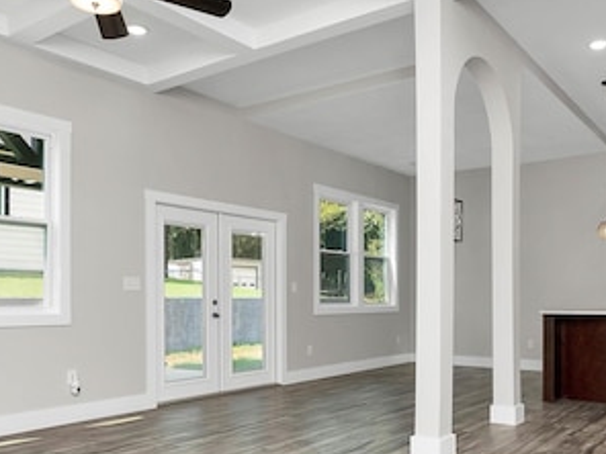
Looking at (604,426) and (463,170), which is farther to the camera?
(463,170)

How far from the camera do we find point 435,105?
3.99 m

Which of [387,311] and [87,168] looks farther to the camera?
[387,311]

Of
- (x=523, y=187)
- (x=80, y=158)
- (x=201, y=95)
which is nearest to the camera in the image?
(x=80, y=158)

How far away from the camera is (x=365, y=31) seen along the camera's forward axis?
16.4ft

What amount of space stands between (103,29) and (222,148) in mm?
3317

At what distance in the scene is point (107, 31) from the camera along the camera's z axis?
141 inches

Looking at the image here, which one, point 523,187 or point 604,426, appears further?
point 523,187

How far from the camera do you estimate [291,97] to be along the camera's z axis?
664 cm

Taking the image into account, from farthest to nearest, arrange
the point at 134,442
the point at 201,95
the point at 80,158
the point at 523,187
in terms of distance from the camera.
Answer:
the point at 523,187, the point at 201,95, the point at 80,158, the point at 134,442

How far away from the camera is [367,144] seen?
810 centimetres

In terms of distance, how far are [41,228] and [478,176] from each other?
21.5ft

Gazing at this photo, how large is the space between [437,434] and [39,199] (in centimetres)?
372

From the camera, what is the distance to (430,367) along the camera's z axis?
3.83 m

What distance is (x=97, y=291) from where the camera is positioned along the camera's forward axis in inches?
218

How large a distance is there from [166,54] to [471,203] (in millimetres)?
5569

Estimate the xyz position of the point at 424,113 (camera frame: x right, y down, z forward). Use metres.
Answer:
(0.81, -0.73, 4.04)

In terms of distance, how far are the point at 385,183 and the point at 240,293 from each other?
347 centimetres

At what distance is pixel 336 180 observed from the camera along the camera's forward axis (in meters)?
8.51

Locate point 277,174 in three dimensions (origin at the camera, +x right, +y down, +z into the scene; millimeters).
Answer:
(-279, -606, 7572)

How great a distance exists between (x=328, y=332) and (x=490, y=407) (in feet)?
10.2

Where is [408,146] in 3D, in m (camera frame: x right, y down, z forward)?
(1.42, -1.04, 8.16)

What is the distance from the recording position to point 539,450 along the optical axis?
153 inches
